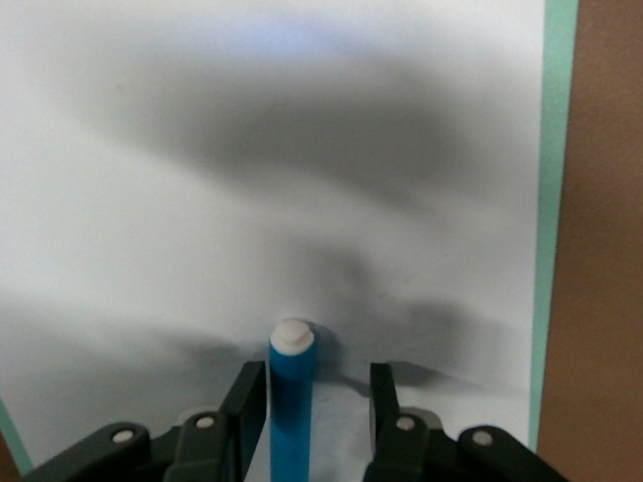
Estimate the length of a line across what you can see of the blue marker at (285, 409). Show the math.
Actual size ≈ 1.5 cm
Edge pixels: (271, 409), (311, 409)
Apparent size = 311 - 271 = 40 px
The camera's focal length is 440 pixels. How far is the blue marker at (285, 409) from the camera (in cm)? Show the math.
Depth = focal length · actual size / apparent size = 440 · 1.5 / 40 = 16.5 cm
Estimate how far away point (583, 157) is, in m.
0.136
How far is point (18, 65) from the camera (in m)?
0.130
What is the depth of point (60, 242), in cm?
15.0
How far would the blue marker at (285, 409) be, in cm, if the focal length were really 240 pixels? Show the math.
Depth = focal length · actual size / apparent size = 240 · 1.5 / 40 = 9.0 cm
